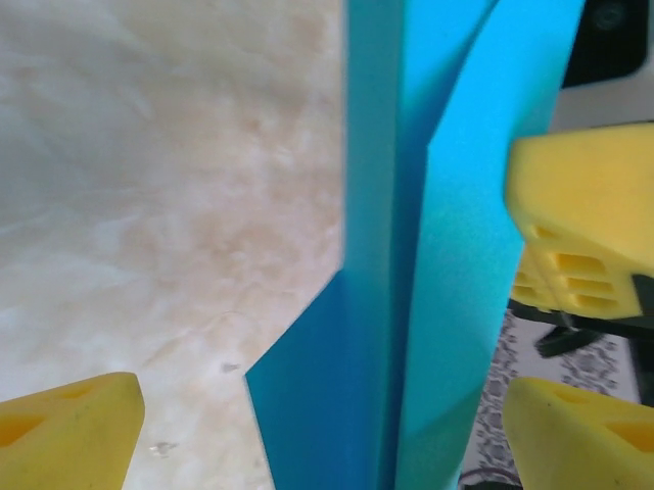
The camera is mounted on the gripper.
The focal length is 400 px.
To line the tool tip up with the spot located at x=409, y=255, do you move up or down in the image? up
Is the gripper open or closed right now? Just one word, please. Open
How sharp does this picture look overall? Somewhat soft and blurry
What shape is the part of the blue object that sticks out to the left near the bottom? A pointed, angular flap
